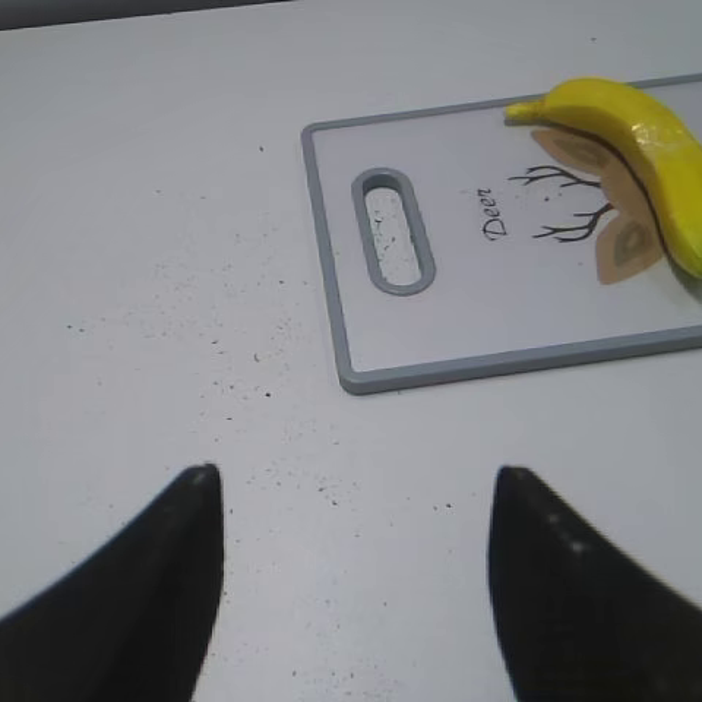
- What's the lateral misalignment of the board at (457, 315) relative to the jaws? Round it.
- Roughly 6 centimeters to the right for the board at (457, 315).
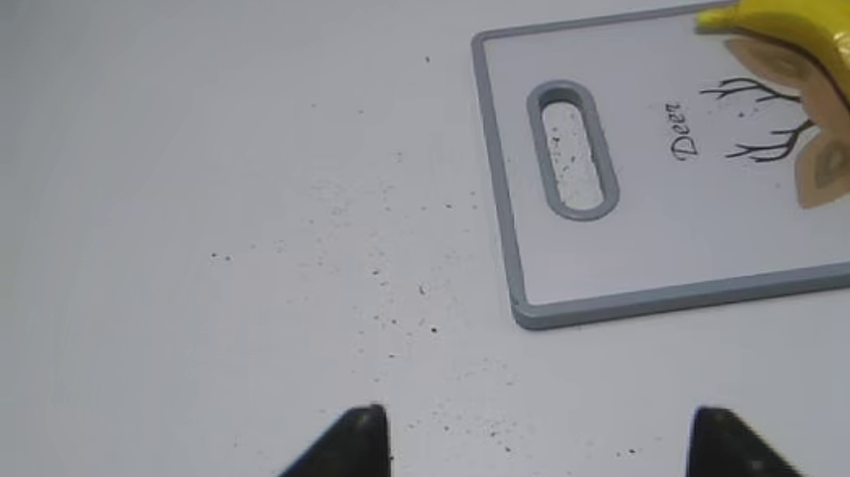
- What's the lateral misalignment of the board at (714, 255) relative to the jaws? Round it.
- Roughly 9 centimeters to the right for the board at (714, 255).
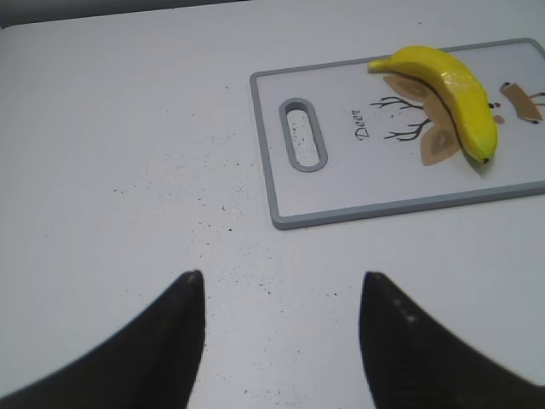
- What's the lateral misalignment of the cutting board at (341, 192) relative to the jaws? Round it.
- Roughly 6 centimeters to the right for the cutting board at (341, 192).
